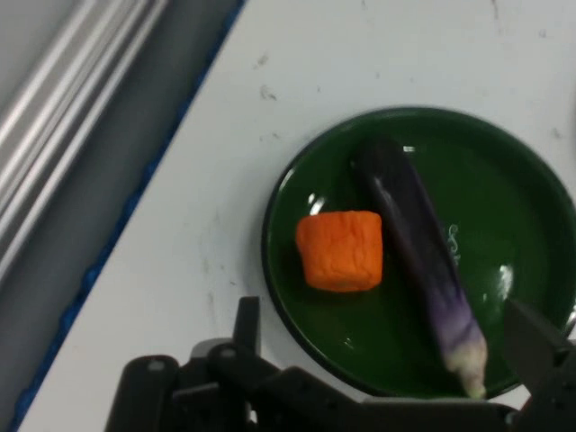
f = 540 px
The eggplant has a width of 0.031 m.
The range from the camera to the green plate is 0.416 m.
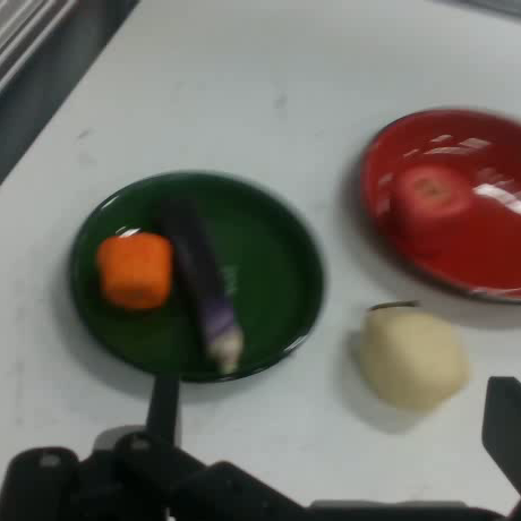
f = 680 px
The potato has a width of 0.082 m.
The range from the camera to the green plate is 0.609 m.
